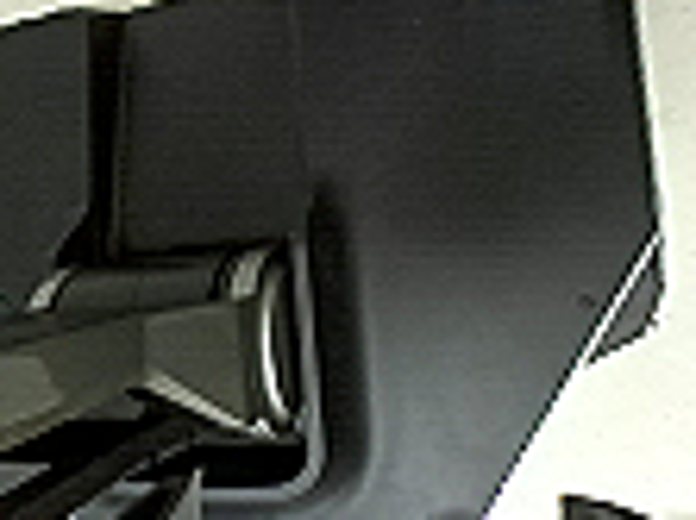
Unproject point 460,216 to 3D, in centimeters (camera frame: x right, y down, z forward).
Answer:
(7.5, -3.0, 39.2)

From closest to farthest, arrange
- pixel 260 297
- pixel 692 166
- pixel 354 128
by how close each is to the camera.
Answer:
pixel 260 297 < pixel 354 128 < pixel 692 166

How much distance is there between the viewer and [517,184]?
1.278ft

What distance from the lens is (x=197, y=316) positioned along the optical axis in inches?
11.73

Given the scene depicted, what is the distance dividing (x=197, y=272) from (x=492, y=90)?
233 mm

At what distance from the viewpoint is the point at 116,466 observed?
24.8 cm

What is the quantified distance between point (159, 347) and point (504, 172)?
0.252 metres

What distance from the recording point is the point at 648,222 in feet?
1.231

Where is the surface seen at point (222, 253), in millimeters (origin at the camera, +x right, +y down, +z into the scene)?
(-84, -4, 371)

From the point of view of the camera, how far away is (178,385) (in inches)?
11.05

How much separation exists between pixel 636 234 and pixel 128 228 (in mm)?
388

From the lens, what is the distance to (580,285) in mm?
378

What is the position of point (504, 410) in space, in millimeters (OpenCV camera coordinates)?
(101, 98, 379)

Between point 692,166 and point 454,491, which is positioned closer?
point 454,491

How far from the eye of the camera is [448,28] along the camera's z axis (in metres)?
0.405

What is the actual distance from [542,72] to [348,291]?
19.6 cm

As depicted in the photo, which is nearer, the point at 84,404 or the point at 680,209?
the point at 84,404

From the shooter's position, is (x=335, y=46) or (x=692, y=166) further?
(x=692, y=166)

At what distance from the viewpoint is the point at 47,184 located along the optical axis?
0.474 m

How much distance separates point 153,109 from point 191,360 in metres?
0.295

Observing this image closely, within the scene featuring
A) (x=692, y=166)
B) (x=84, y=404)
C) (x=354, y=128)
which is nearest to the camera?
(x=84, y=404)

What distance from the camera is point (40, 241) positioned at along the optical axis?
18.49 inches

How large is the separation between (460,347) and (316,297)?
0.333ft
